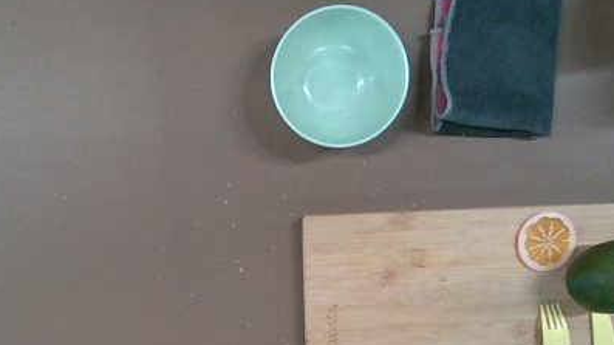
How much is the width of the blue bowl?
Around 11.9 centimeters, I'd say.
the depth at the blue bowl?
Roughly 54.6 centimeters from the viewpoint.
